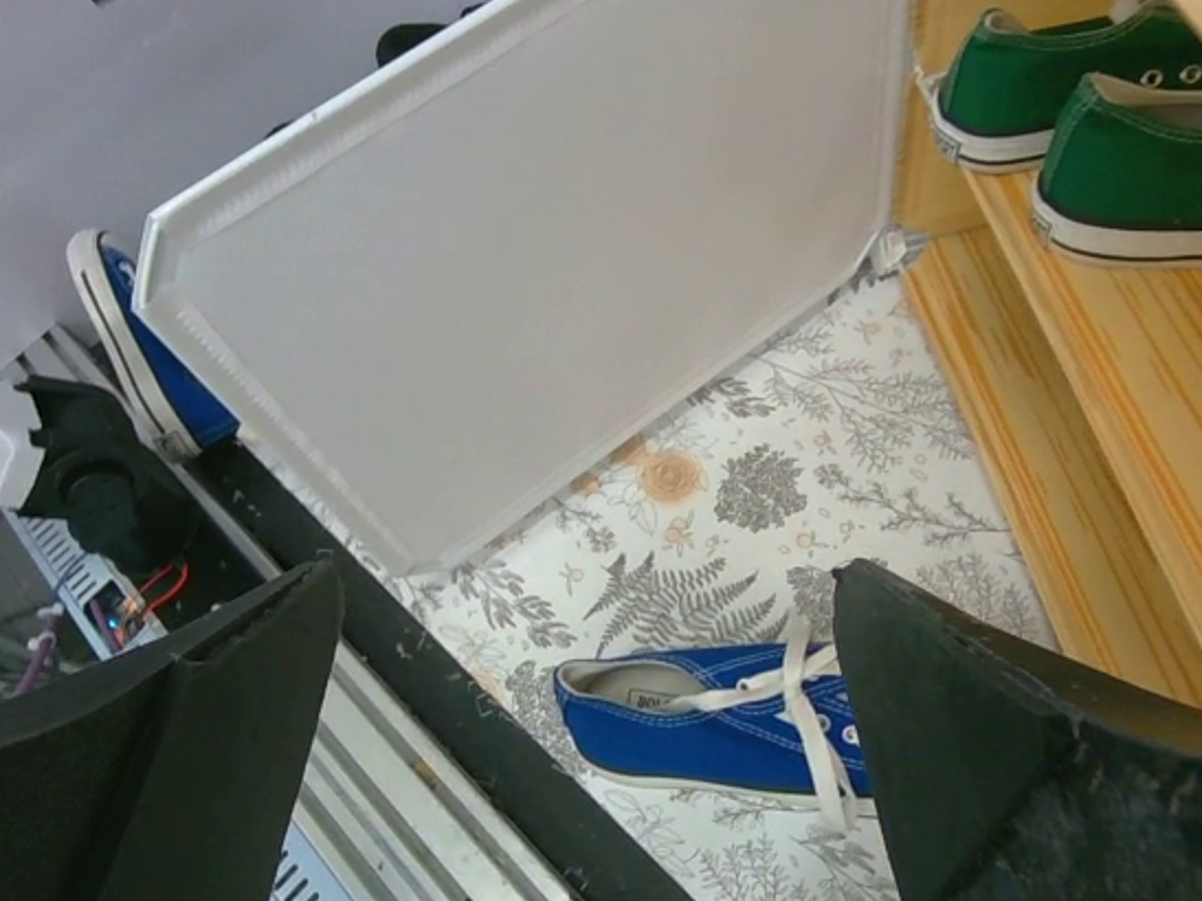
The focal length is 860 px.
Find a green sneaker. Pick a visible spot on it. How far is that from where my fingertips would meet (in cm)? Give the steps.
Where the fingertips would meet: pixel (583, 579), depth ≈ 14.9 cm
Green sneaker: pixel (1159, 176), depth ≈ 36.3 cm
Ahead = object depth − fingertip depth = 36.3 − 14.9 = 21.4 cm
Right of the fingertips ≈ 24.5 cm
Down from the fingertips ≈ -14.4 cm
Total distance = √(ahead² + right² + down²) = √(21.4² + 24.5² + (-14.4)²) = 35.6 cm
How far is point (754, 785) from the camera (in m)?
0.439
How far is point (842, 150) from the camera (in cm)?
50.1
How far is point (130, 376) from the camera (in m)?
0.650
